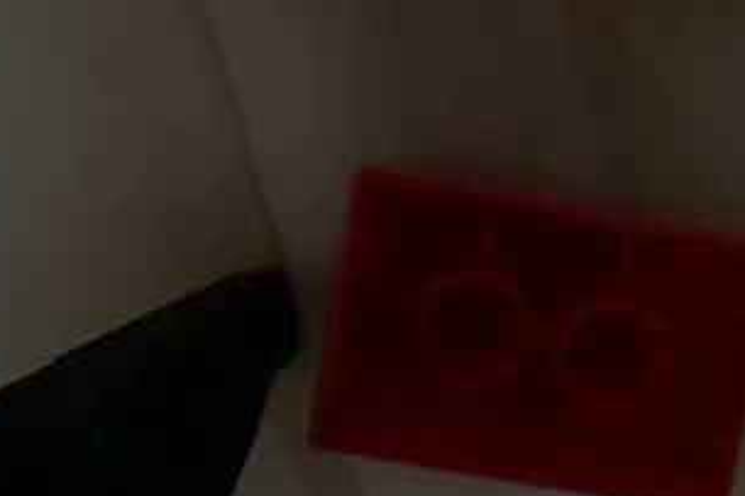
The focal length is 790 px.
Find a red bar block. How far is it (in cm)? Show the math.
Pixel: (553, 323)
Endpoints: (520, 481), (571, 205)
Span in pixels = √((571 − 520)² + (481 − 205)²) = 281 px
Physical span ≈ 3.3 cm
Depth = focal length × physical span / span in pixels = 790 × 3.3 / 281 = 9.3 cm
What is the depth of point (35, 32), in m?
0.105
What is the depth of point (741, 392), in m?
0.092
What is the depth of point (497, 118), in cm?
10.8
